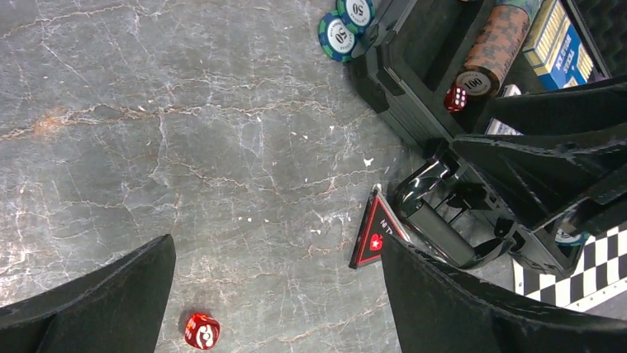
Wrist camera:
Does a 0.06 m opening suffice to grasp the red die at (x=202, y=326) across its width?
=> yes
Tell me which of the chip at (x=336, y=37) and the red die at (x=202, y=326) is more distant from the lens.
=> The chip, I'd say.
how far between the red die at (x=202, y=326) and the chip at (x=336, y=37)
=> About 0.236 m, straight-line.
